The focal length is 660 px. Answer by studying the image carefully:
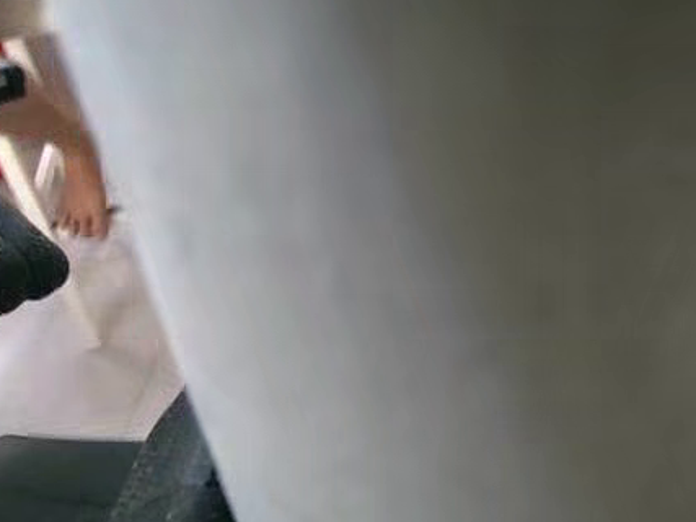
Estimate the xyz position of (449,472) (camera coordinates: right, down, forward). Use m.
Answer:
(0.009, 0.019, 0.062)

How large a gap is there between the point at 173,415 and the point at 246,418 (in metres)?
0.016

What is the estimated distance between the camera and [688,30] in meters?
0.041

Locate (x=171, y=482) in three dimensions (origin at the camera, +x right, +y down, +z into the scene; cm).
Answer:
(-1.8, 2.2, 7.1)

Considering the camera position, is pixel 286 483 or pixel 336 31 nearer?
pixel 336 31

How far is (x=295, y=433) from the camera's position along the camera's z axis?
0.209 ft

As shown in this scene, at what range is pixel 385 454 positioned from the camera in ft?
0.206

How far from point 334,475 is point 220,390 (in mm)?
14

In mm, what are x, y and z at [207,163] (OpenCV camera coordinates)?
(-11, -8, 53)

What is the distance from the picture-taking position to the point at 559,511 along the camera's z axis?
0.204 ft

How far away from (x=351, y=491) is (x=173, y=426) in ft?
0.074

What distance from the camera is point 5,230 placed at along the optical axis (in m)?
0.170

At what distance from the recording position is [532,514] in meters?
0.063

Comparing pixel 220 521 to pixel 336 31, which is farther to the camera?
pixel 220 521

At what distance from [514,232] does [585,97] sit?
1.2 centimetres

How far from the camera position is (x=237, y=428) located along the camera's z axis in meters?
0.066

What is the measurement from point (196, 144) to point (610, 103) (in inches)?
1.23

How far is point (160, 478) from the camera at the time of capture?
71mm

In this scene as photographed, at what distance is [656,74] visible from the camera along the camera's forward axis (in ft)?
0.140
